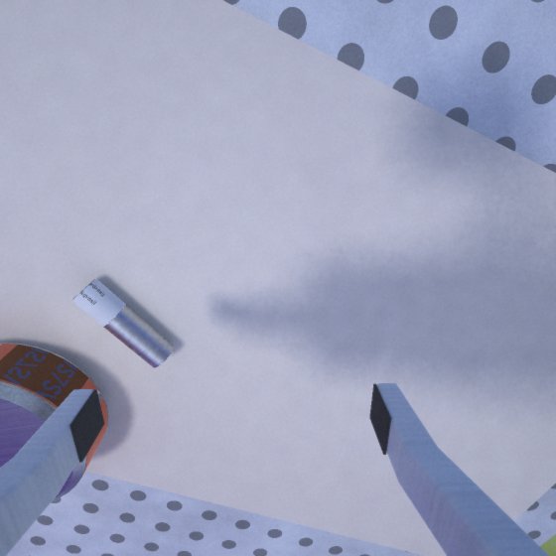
How far off is the can seen at column 37, row 398 from whoever took this picture (cm)? Tell me briefly. In camera coordinates, the can seen at column 37, row 398 has a depth of 15.8 cm.
What's the camera's distance to the battery seen at column 123, row 323 (cm)? Tell me briefly. Measured from the camera, the battery seen at column 123, row 323 is 16.4 cm away.
depth from camera for the surface at column 436, row 428
Measure in cm. Tell me briefly. In camera coordinates, the surface at column 436, row 428 has a depth of 21.3 cm.
